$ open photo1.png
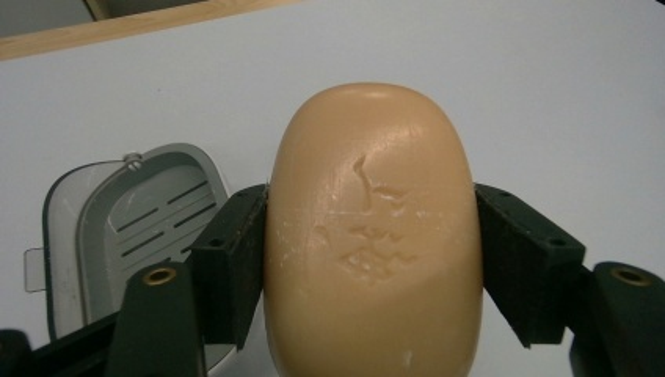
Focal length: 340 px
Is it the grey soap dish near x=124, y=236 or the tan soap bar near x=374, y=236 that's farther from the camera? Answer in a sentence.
Looking at the grey soap dish near x=124, y=236 and the tan soap bar near x=374, y=236, the one further back is the grey soap dish.
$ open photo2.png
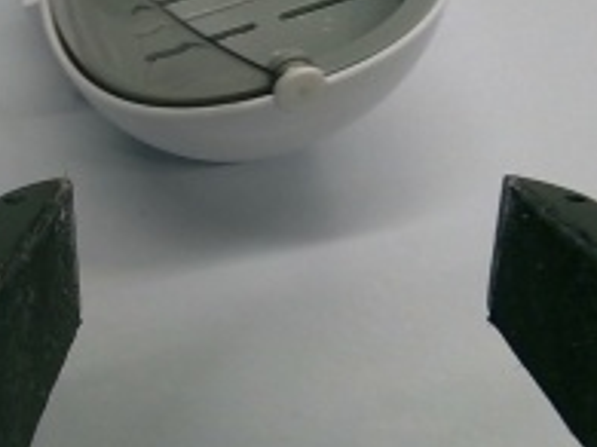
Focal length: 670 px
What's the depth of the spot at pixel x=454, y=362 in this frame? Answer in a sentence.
The spot at pixel x=454, y=362 has a depth from the camera of 6.0 inches.
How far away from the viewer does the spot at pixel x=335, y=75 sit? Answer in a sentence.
From where the picture was taken, the spot at pixel x=335, y=75 is about 4.9 inches away.
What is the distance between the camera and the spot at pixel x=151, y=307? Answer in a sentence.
The spot at pixel x=151, y=307 is at a depth of 5.6 inches.
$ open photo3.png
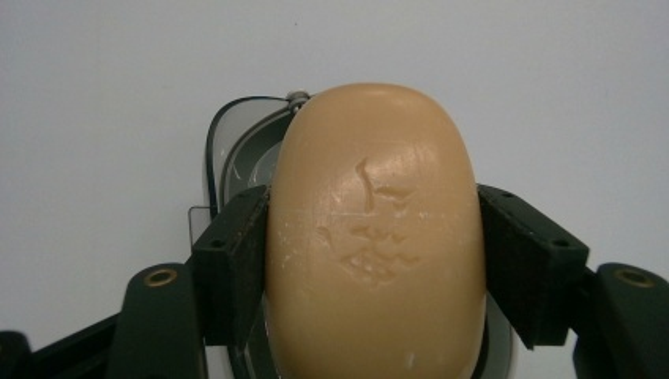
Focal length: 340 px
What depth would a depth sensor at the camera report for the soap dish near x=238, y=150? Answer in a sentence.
Measured from the camera, the soap dish near x=238, y=150 is 5.6 inches away.
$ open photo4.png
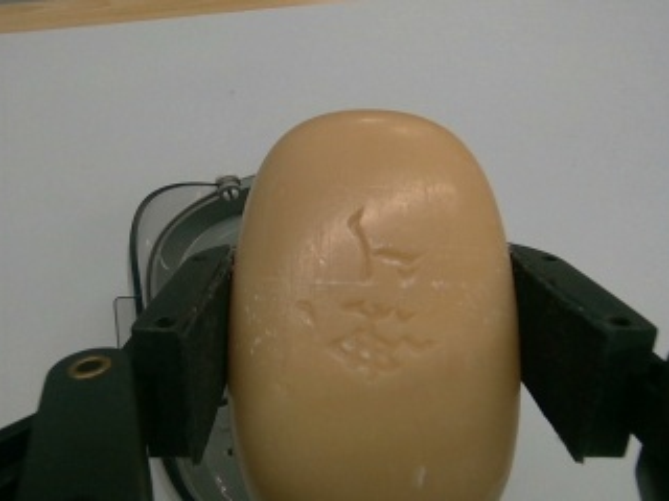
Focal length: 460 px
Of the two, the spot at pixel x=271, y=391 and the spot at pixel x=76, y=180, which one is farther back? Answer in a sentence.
When the spot at pixel x=271, y=391 and the spot at pixel x=76, y=180 are compared by camera distance, the farther is the spot at pixel x=76, y=180.
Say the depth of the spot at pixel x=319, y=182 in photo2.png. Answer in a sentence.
From where the picture was taken, the spot at pixel x=319, y=182 in photo2.png is about 6.7 inches away.
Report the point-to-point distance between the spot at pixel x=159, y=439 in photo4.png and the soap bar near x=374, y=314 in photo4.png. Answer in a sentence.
The distance from the spot at pixel x=159, y=439 in photo4.png to the soap bar near x=374, y=314 in photo4.png is 1.6 inches.
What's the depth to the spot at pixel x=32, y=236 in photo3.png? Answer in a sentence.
The image puts the spot at pixel x=32, y=236 in photo3.png at a depth of 6.3 inches.
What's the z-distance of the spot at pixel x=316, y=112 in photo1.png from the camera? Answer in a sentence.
The estimated depth of the spot at pixel x=316, y=112 in photo1.png from the camera is 3.6 inches.
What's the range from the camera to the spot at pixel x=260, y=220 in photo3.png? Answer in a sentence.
From where the picture was taken, the spot at pixel x=260, y=220 in photo3.png is about 3.3 inches away.
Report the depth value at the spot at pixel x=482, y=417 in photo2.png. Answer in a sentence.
The distance between the lens and the spot at pixel x=482, y=417 in photo2.png is 5.8 inches.
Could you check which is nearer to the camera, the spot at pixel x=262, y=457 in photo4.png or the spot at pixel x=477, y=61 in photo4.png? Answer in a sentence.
From the camera's viewpoint, the closer of the spot at pixel x=262, y=457 in photo4.png and the spot at pixel x=477, y=61 in photo4.png is the spot at pixel x=262, y=457 in photo4.png.
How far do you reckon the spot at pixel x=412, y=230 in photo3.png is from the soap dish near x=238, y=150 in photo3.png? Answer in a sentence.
The segment joining the spot at pixel x=412, y=230 in photo3.png and the soap dish near x=238, y=150 in photo3.png has a length of 3.5 inches.
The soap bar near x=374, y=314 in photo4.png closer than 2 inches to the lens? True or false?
False.
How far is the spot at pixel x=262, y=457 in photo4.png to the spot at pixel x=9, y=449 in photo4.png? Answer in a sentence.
Going straight from the spot at pixel x=262, y=457 in photo4.png to the spot at pixel x=9, y=449 in photo4.png covers 1.4 inches.
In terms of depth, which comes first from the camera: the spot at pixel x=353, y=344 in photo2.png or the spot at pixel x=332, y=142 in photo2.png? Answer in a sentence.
Looking at the spot at pixel x=353, y=344 in photo2.png and the spot at pixel x=332, y=142 in photo2.png, the camera sits closer to the spot at pixel x=353, y=344 in photo2.png.
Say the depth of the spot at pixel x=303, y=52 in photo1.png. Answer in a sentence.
The camera is separated from the spot at pixel x=303, y=52 in photo1.png by 13.1 inches.
